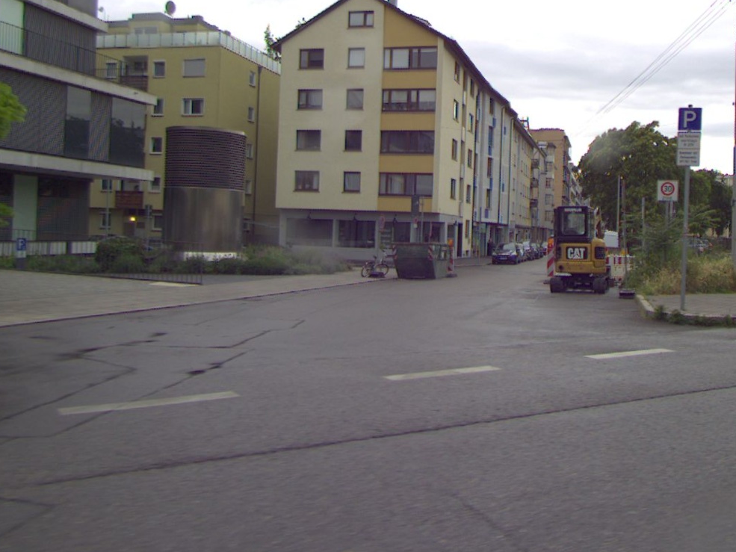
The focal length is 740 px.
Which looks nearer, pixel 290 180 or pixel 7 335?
pixel 7 335

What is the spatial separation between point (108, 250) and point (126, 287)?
41.6ft

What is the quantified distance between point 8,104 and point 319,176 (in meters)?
37.3

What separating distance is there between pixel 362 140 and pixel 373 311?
1493 inches

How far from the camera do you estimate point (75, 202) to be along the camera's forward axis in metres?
37.4

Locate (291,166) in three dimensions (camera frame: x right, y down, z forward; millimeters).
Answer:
(-5299, -7441, 51831)

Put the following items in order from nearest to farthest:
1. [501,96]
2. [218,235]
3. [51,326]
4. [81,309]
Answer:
[51,326] < [81,309] < [218,235] < [501,96]

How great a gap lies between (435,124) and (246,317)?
125 ft

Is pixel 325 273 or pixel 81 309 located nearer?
pixel 81 309

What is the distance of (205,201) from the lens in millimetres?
30930

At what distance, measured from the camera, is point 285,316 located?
496 inches

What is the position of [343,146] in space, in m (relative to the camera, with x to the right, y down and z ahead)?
(-1.66, -8.57, 50.54)

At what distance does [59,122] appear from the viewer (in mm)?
32206

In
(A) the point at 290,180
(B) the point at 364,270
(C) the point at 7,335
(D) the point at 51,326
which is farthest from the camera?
(A) the point at 290,180

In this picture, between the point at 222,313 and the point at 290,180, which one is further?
the point at 290,180

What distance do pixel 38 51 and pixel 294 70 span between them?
65.6 feet

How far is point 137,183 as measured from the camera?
5612cm

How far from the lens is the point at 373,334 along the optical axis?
10465mm

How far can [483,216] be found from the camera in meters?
67.9

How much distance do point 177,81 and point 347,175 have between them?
14895 mm

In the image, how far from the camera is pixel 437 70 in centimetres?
4813

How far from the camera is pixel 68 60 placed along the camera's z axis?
3616 cm

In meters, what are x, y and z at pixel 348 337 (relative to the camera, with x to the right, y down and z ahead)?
(-0.24, 0.78, 9.97)
